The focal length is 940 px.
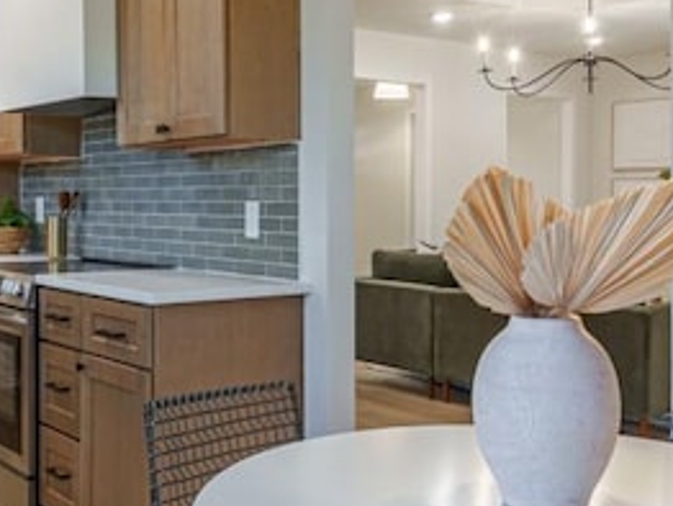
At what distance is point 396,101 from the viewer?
29.0 feet

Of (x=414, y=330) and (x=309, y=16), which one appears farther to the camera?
(x=414, y=330)

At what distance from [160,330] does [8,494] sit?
123 cm

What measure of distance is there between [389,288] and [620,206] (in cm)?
498

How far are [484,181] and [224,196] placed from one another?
2309mm

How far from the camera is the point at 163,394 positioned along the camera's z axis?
2761mm

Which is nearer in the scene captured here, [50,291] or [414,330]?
[50,291]

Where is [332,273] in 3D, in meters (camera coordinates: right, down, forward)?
(-0.02, 0.07, 3.12)

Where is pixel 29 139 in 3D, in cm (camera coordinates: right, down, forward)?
(-142, -52, 425)

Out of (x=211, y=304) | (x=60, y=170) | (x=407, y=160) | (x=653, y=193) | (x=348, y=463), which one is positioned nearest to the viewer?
(x=653, y=193)

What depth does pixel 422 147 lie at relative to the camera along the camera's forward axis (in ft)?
27.4

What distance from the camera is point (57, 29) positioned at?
3720mm

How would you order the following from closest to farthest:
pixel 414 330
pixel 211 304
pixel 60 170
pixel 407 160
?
pixel 211 304
pixel 60 170
pixel 414 330
pixel 407 160

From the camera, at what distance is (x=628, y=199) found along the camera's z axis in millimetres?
1281

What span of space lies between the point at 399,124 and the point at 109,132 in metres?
5.01

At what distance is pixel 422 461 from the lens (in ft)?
5.29

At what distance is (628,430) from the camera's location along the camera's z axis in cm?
529

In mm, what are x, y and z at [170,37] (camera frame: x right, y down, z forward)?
(-595, -770, 3316)

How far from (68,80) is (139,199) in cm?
65

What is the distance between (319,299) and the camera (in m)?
3.13

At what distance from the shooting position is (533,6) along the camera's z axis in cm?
681

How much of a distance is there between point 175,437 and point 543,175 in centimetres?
848

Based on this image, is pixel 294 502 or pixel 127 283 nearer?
pixel 294 502
